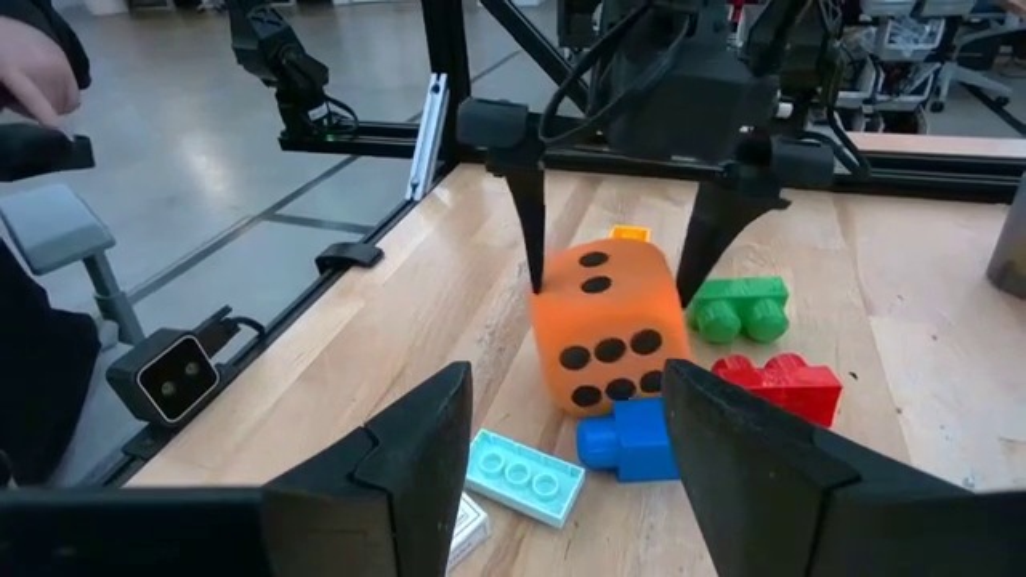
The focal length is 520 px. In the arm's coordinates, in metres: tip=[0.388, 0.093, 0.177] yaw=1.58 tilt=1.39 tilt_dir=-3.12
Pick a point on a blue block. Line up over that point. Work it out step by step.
Blue block: at (518, 475)
Spot straight below the gripper: below the image
Gap right in the image ≈ -0.019 m
Gap up in the image ≈ 0.100 m
Image right, in the arm's axes = (cos(yaw), sin(yaw)) = (cos(1.58), sin(1.58)) = (-0.009, 1.000)
Image up, in the arm's axes = (-sin(yaw), cos(yaw)) = (-1.000, -0.009)
Move = gap right × image right + gap up × image up = -0.019 × (-0.009, 1.000) + 0.100 × (-1.000, -0.009) = (-0.100, -0.020) m
Goal = tip + move = (0.388, 0.093) + (-0.100, -0.020) = (0.288, 0.073) m
Distance to move = √((-0.100)² + (-0.020)²) = 0.102 m
Already lined up (within 0.02 m)? 0.102 ≥ 0.02, so no
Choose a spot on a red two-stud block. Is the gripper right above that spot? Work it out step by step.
Red two-stud block: at (795, 385)
Spot straight below the gripper: below the image
Gap right in the image ≈ 0.135 m
Gap up in the image ≈ 0.133 m
Image right, in the arm's axes = (cos(yaw), sin(yaw)) = (cos(1.58), sin(1.58)) = (-0.009, 1.000)
Image up, in the arm's axes = (-sin(yaw), cos(yaw)) = (-1.000, -0.009)
Move = gap right × image right + gap up × image up = 0.135 × (-0.009, 1.000) + 0.133 × (-1.000, -0.009) = (-0.134, 0.134) m
Goal = tip + move = (0.388, 0.093) + (-0.134, 0.134) = (0.254, 0.227) m
Distance to move = √((-0.134)² + 0.134²) = 0.190 m
Lined up (within 0.02 m)? 0.190 ≥ 0.02, so no
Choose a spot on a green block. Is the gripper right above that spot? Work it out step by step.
Green block: at (735, 305)
Spot straight below the gripper: below the image
Gap right in the image ≈ 0.130 m
Gap up in the image ≈ 0.214 m
Image right, in the arm's axes = (cos(yaw), sin(yaw)) = (cos(1.58), sin(1.58)) = (-0.009, 1.000)
Image up, in the arm's axes = (-sin(yaw), cos(yaw)) = (-1.000, -0.009)
Move = gap right × image right + gap up × image up = 0.130 × (-0.009, 1.000) + 0.214 × (-1.000, -0.009) = (-0.215, 0.128) m
Goal = tip + move = (0.388, 0.093) + (-0.215, 0.128) = (0.173, 0.221) m
Distance to move = √((-0.215)² + 0.128²) = 0.250 m
Lined up (within 0.02 m)? 0.250 ≥ 0.02, so no
